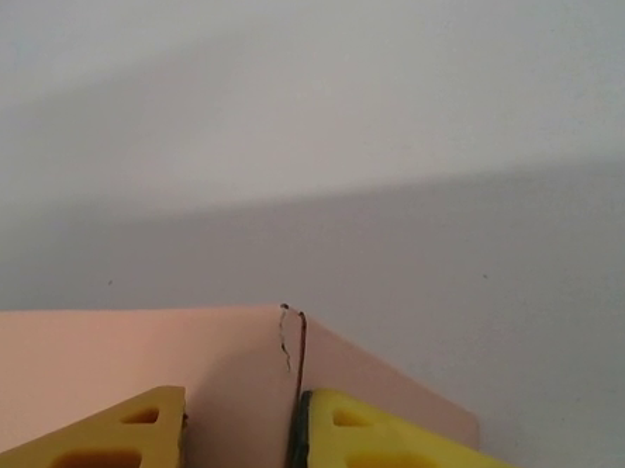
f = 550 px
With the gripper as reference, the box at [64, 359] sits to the left.
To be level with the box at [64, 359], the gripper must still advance 0.02 m.
